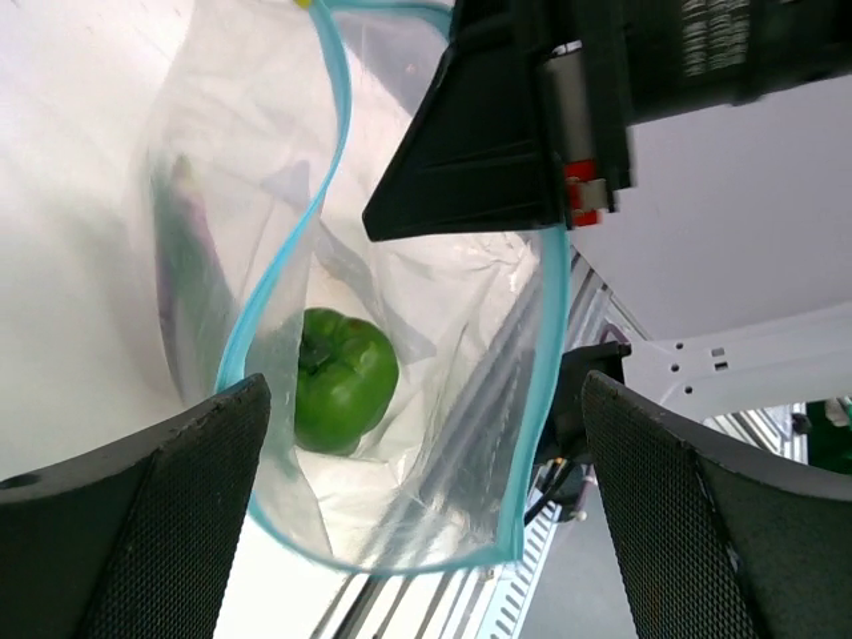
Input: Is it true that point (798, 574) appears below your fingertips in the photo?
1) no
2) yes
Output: 2
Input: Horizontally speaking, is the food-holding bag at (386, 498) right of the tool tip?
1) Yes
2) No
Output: 2
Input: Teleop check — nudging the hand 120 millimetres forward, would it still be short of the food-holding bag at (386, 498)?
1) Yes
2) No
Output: 2
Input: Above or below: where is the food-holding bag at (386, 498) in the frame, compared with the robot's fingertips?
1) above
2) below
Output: 2
